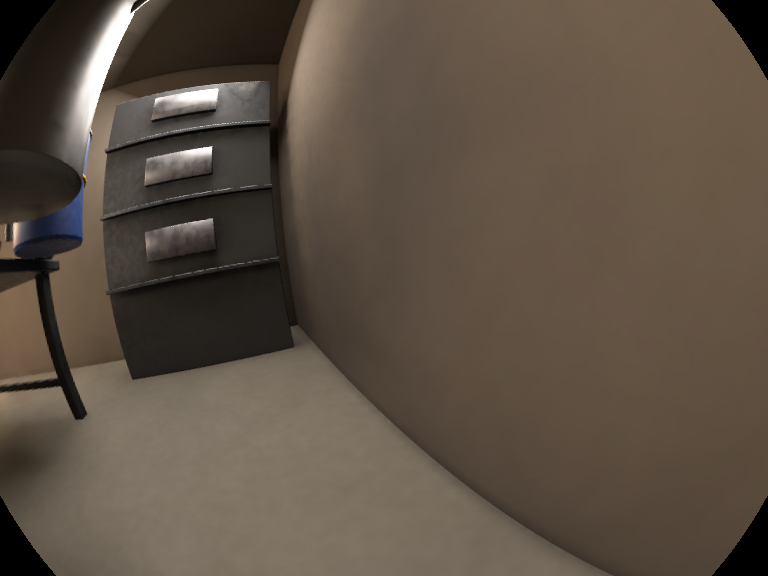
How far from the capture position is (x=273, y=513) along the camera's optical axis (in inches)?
16.01

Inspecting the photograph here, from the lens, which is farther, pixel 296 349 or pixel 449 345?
pixel 296 349

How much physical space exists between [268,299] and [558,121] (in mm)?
1573

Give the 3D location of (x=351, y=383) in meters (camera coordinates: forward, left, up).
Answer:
(1.061, 0.138, -0.405)

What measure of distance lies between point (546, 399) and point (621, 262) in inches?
8.12

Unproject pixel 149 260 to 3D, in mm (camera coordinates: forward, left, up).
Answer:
(1074, 1337, 157)

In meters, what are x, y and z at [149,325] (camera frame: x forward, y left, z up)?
(1.111, 1.390, -0.222)

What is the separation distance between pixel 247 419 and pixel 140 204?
137.3 centimetres

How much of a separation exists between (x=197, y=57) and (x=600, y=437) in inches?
122.67

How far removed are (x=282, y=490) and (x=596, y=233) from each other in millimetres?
786

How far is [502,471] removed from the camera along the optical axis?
1.207 feet

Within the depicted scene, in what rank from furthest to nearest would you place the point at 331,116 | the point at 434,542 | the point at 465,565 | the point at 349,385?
1. the point at 349,385
2. the point at 331,116
3. the point at 434,542
4. the point at 465,565

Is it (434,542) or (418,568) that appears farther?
(434,542)

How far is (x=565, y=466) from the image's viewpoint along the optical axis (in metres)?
0.25

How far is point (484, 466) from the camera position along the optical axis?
410mm

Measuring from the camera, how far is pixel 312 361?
133.7cm

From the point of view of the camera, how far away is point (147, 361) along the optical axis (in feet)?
3.61

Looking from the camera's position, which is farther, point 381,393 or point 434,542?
point 381,393

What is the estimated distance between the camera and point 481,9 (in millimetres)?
216

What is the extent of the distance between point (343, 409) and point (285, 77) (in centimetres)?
225.1

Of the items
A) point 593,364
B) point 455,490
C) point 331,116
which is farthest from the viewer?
point 331,116

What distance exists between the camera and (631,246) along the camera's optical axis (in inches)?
6.94

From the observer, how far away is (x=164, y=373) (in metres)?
1.16
